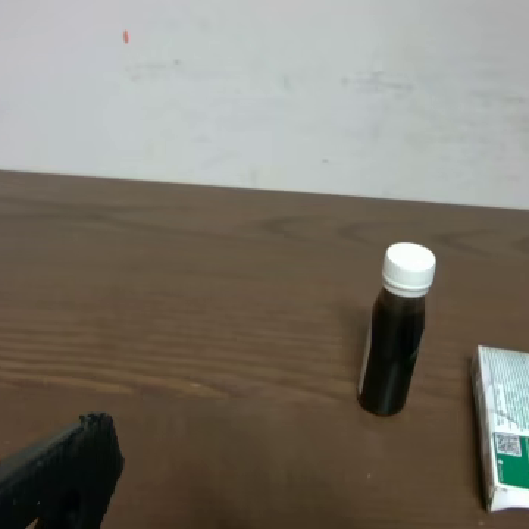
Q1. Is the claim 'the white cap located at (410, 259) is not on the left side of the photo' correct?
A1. yes

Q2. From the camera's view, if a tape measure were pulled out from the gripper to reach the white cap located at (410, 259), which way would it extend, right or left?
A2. right

